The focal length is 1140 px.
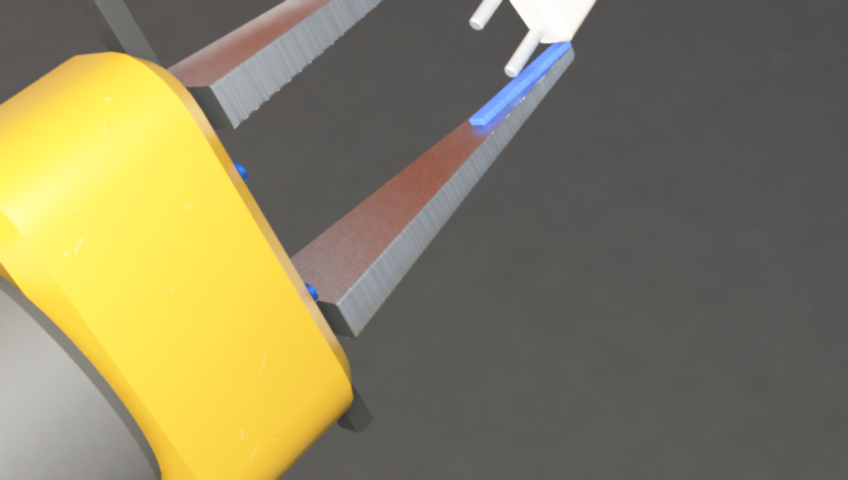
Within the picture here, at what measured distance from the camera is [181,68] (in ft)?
0.88

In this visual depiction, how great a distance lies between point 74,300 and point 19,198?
0.072 ft

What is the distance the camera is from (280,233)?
1.65m

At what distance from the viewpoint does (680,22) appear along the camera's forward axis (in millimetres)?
1873

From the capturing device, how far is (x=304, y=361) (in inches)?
10.07

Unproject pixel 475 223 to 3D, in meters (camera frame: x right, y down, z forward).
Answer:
(0.074, -0.024, 1.641)

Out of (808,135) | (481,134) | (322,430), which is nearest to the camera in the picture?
(322,430)

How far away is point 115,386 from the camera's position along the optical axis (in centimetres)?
22.8

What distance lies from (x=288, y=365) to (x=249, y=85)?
0.206 ft

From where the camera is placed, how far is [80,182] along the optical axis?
21.8cm

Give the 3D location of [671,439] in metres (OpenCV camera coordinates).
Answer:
(0.308, 0.248, 1.414)

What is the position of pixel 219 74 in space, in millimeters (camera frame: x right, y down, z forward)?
(-45, -36, 249)

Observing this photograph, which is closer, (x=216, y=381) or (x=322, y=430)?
(x=216, y=381)

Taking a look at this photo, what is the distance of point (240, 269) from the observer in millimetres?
243

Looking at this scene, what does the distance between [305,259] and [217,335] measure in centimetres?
6.1

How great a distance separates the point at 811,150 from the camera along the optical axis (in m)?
1.69

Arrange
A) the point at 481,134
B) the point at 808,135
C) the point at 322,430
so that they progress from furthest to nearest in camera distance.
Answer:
the point at 808,135
the point at 481,134
the point at 322,430

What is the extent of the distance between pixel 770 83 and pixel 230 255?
5.449 feet

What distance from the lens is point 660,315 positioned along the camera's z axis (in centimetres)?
152.7

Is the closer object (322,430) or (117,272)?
(117,272)

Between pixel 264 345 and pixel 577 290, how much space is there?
4.378 feet

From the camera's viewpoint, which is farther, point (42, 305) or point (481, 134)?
point (481, 134)
